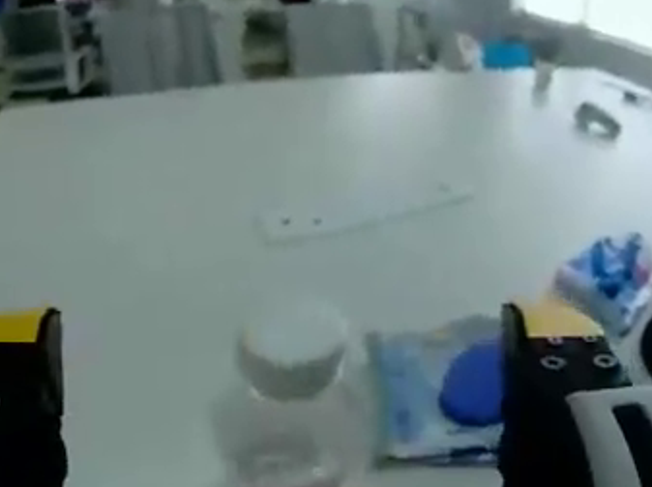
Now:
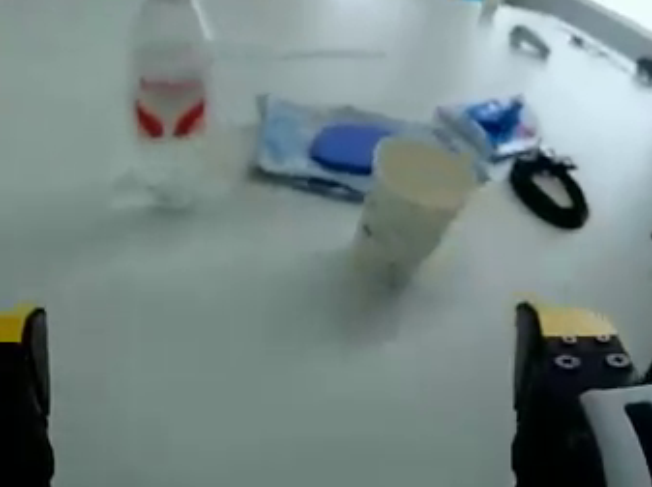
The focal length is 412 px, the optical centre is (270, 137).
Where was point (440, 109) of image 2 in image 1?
[560, 273]
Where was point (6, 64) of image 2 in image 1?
[16, 257]
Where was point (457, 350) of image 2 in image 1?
out of view
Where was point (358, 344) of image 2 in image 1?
out of view
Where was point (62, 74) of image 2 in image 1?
[89, 283]
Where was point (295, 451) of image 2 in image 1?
out of view
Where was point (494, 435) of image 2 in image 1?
out of view
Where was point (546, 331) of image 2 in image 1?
on the gripper
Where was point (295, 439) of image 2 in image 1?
out of view
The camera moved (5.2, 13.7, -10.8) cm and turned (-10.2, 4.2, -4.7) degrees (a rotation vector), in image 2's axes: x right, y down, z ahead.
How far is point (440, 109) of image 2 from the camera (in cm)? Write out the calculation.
In image 1: (560, 273)
Lens distortion: too large to triangulate
Estimated depth ≈ 47.8 cm
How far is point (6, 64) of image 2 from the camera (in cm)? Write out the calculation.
In image 1: (16, 257)
Lens distortion: too large to triangulate
Estimated depth ≈ 46.4 cm
